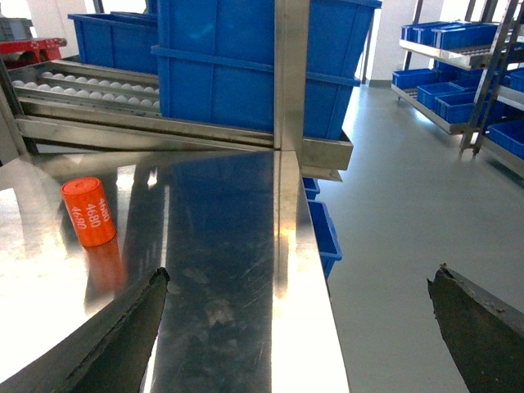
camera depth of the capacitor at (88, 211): 42 cm
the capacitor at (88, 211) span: 9 cm
